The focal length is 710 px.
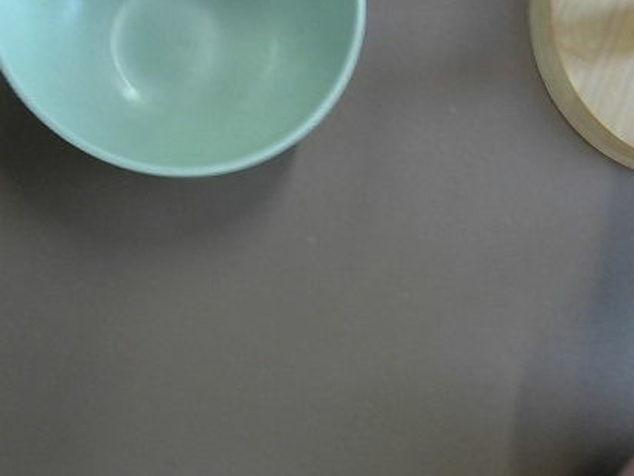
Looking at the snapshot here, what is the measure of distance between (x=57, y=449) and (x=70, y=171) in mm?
113

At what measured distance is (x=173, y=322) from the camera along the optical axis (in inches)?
11.72

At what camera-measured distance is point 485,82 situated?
0.34m

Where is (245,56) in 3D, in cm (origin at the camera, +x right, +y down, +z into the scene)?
(-3.1, -7.8, 30.6)

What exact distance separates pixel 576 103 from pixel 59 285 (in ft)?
0.81

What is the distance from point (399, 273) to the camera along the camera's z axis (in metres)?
0.32

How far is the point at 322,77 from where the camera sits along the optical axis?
272 millimetres

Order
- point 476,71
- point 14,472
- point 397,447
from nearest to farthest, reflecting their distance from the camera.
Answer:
point 14,472, point 397,447, point 476,71

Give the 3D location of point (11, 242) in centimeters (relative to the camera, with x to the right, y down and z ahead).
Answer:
(-12.4, 0.2, 28.6)

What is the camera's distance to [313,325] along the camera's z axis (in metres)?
0.31

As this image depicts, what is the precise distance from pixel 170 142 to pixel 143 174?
0.078 feet

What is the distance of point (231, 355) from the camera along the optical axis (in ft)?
0.99

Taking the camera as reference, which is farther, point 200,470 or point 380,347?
point 380,347

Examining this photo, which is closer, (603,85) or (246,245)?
(246,245)

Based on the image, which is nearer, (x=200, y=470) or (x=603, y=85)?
(x=200, y=470)

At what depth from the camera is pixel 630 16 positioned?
0.35m

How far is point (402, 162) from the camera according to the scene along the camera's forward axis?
1.070 ft

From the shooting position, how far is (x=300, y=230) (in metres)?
0.31

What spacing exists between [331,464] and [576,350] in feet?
0.42

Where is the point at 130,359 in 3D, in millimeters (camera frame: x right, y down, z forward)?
(-77, 50, 293)

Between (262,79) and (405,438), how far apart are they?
169 millimetres

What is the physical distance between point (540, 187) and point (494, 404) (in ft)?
0.34

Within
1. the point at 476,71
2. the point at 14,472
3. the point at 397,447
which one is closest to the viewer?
the point at 14,472
